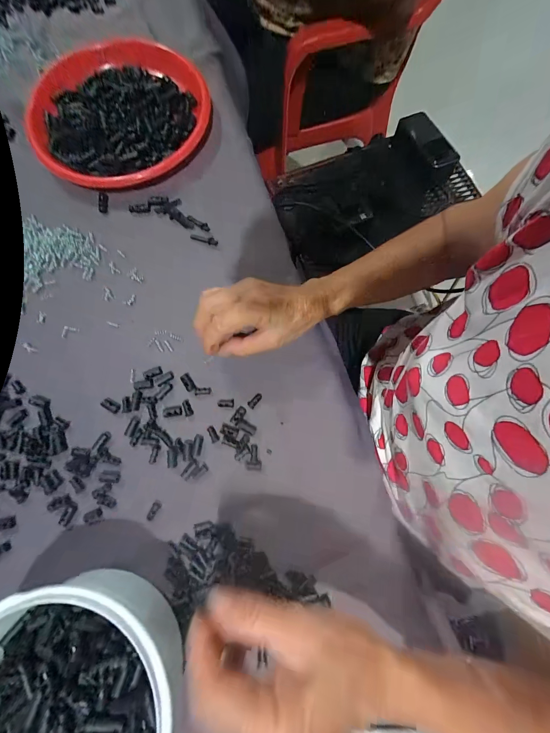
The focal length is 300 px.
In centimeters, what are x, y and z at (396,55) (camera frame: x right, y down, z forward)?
(20.4, -52.4, 50.8)

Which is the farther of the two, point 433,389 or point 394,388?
point 394,388

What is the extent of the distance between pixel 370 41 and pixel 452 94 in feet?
1.131

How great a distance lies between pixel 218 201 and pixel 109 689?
52.7cm

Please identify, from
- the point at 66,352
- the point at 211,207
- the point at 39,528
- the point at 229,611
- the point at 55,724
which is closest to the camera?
the point at 229,611

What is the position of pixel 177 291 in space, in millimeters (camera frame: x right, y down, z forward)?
(-113, -87, 350)

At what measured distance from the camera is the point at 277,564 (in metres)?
0.285

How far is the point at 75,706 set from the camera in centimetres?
20.7

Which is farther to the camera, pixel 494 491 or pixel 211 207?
pixel 211 207

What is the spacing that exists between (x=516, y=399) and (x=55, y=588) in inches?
13.42

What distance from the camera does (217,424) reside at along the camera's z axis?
0.315 metres

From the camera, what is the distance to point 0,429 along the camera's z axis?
0.314 m

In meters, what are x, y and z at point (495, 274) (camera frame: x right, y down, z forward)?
(0.158, -0.066, 0.217)

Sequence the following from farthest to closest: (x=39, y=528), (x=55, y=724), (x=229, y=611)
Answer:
1. (x=39, y=528)
2. (x=55, y=724)
3. (x=229, y=611)

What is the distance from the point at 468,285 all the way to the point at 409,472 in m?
0.182

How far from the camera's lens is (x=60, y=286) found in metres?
0.350

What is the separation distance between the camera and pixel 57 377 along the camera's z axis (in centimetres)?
32.8

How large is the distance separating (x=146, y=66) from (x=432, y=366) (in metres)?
0.524

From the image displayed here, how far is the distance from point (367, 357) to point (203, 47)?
488mm

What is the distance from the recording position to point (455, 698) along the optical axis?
18.5 cm

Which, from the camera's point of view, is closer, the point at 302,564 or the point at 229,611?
the point at 229,611

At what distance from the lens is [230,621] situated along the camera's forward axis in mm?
178

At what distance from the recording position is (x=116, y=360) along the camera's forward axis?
33.1cm
